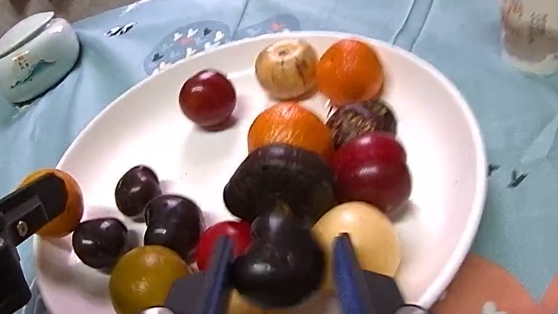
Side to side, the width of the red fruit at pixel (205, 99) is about 3.7 cm.
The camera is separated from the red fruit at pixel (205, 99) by 24.3 cm.
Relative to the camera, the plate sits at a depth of 27.1 cm.
